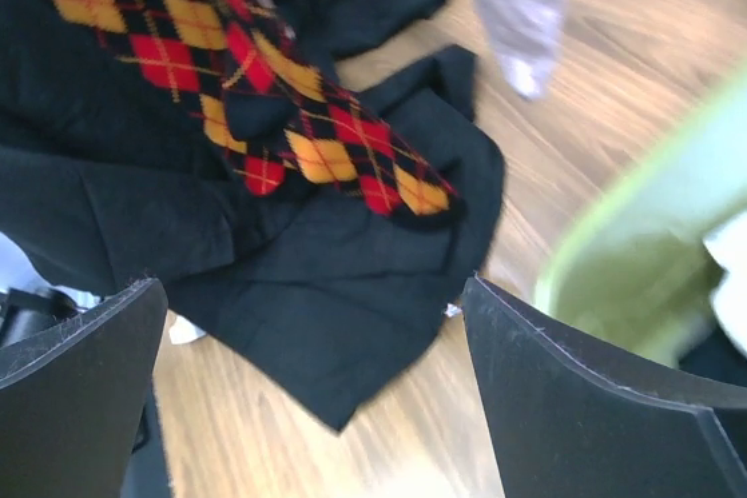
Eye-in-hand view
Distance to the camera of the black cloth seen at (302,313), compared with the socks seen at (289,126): farther.
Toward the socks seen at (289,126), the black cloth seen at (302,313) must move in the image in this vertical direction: up.
